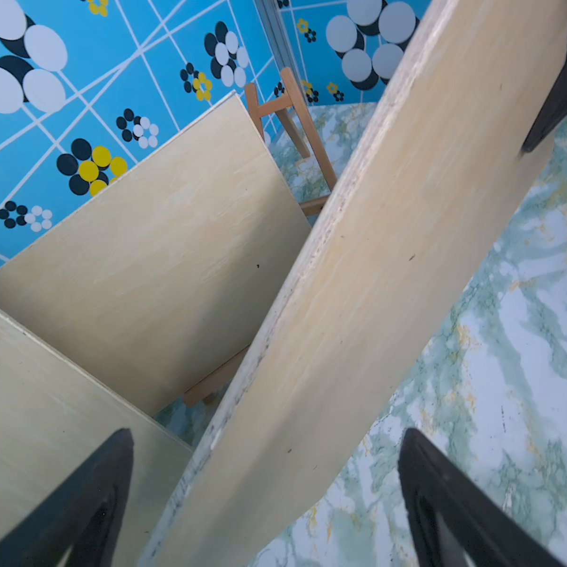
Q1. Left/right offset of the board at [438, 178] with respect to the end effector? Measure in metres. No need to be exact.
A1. 0.09 m right

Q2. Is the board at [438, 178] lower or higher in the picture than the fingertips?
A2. Higher

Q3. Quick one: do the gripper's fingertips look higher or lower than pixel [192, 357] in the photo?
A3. Lower

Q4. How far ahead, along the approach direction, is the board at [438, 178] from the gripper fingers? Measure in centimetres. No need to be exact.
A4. Approximately 10 cm

